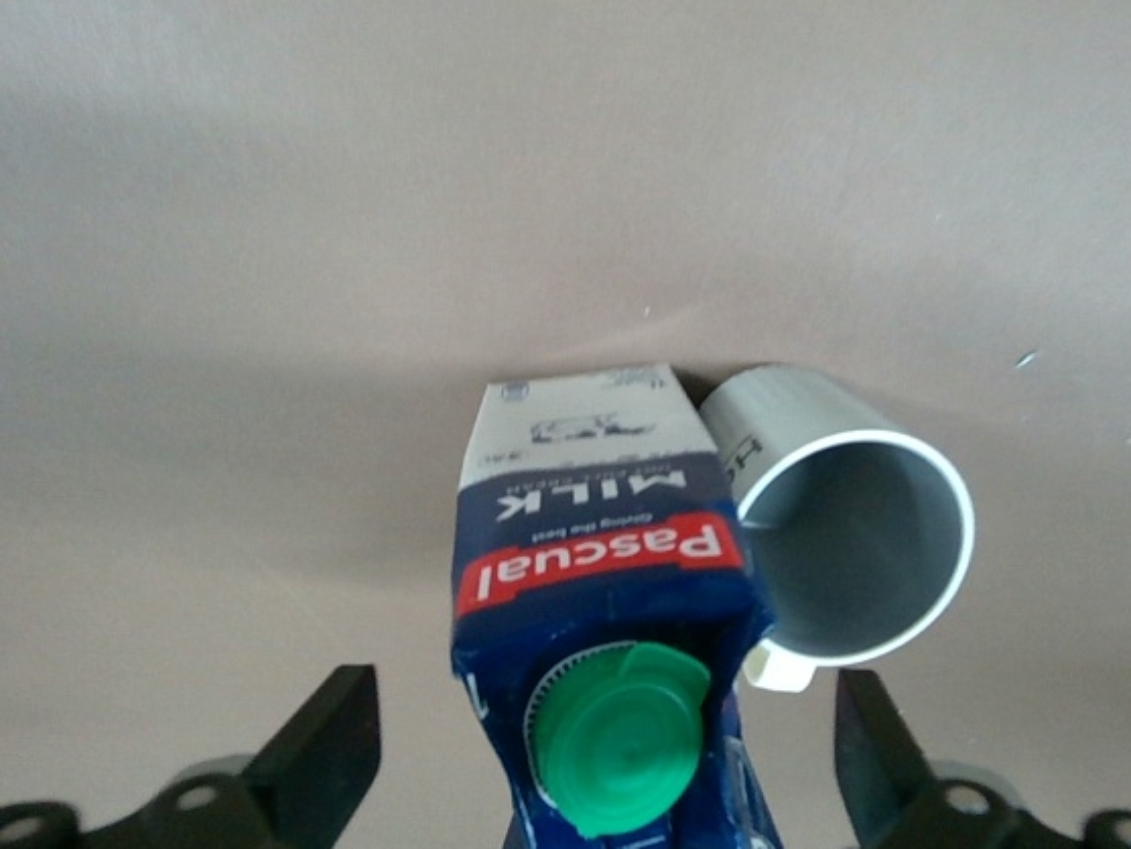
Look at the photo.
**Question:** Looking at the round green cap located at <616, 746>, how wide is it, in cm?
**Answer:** 3.3

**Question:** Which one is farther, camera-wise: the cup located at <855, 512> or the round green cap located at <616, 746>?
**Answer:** cup

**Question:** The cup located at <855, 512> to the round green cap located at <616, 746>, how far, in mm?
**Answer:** 185

